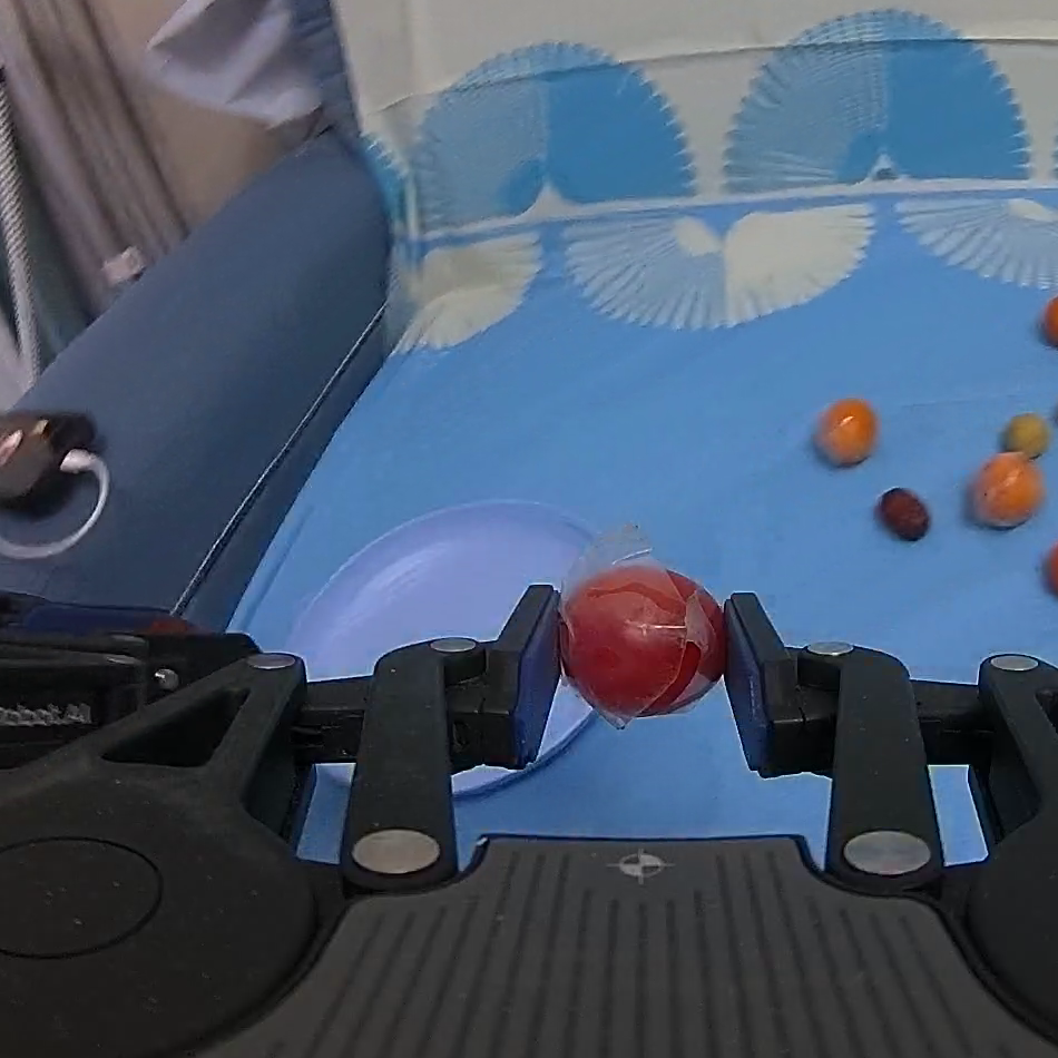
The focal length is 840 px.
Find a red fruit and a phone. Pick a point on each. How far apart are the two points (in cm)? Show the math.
Red fruit: pixel (640, 630), depth: about 12.7 cm
Phone: pixel (3, 459), depth: about 39.8 cm
Difference in the image plane: about 39.1 cm
Depth difference = 39.8 - 12.7 = 27.1 cm
Total distance = sqrt(difference in the image plane^2 + depth difference^2) = sqrt(39.1^2 + 27.1^2) = 47.6 cm
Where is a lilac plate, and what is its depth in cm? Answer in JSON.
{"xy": [456, 570], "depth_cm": 48.8}
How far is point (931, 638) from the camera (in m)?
0.385
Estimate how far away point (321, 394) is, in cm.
63.7
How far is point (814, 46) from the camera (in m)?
0.667
